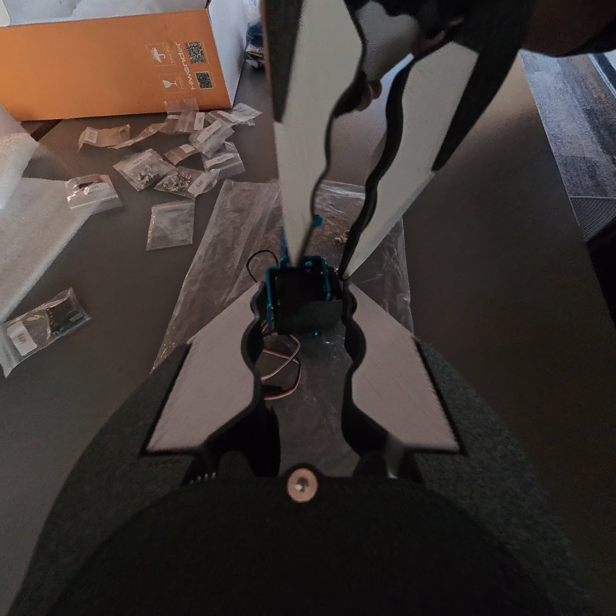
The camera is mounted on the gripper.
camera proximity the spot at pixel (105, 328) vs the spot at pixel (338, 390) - the spot at pixel (338, 390)
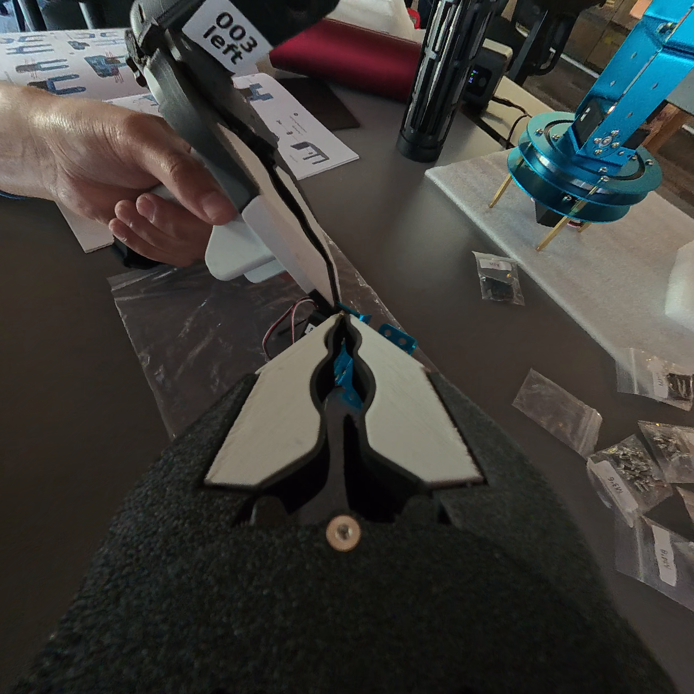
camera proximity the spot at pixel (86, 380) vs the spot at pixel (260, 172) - the spot at pixel (260, 172)
